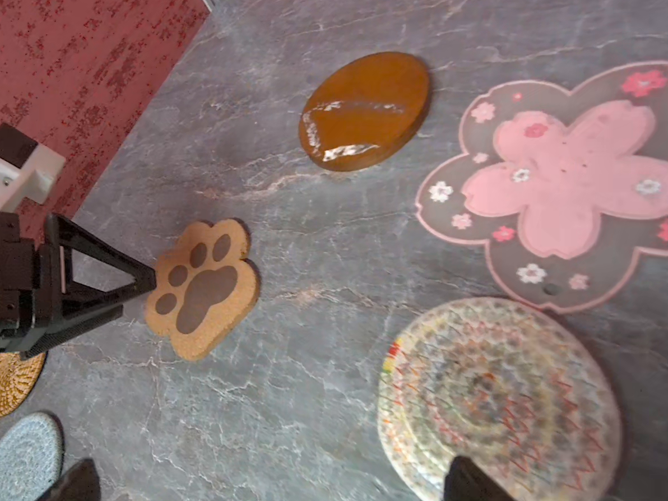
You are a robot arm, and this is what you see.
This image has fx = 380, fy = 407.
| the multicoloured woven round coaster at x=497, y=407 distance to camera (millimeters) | 201 |
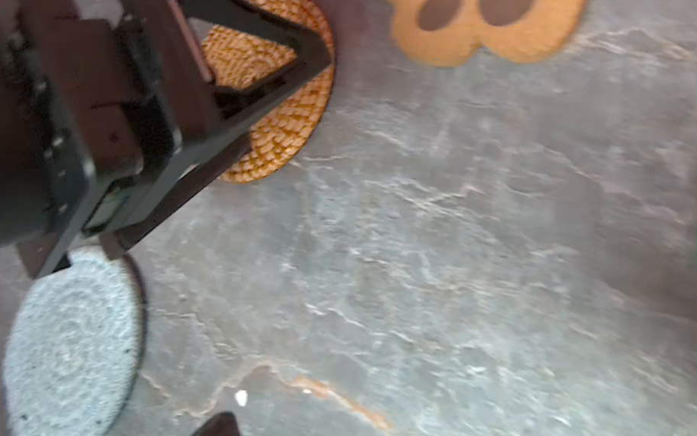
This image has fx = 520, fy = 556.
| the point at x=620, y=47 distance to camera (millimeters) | 187 |
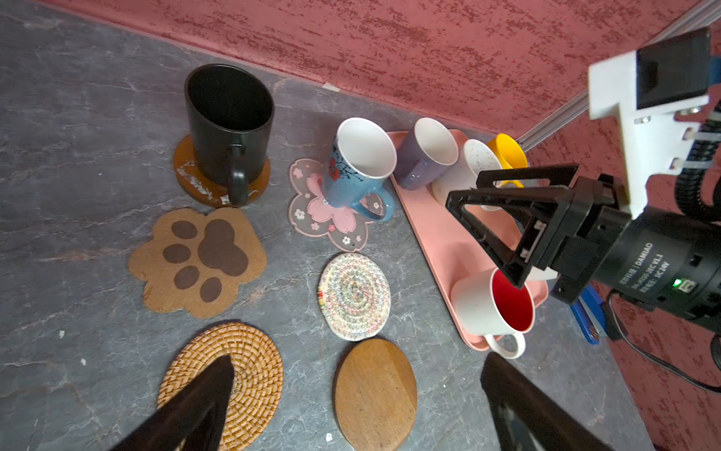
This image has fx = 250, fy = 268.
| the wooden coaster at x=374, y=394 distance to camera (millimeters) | 296 |
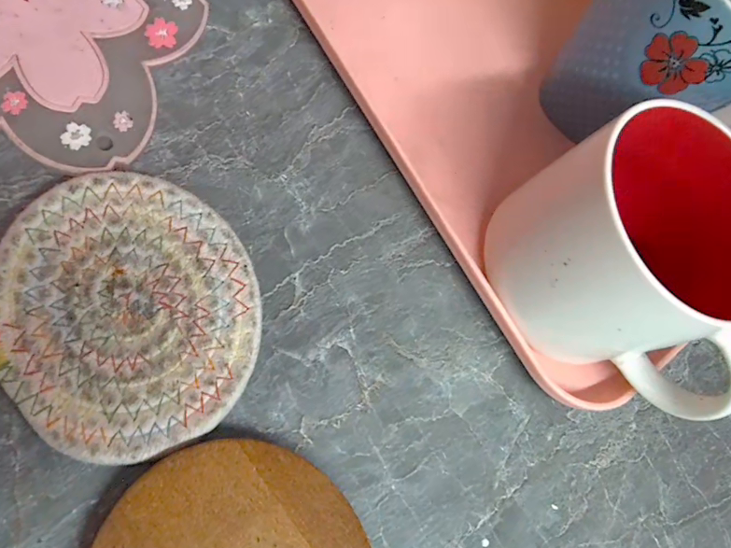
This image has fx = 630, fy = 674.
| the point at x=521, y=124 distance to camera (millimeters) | 346 |
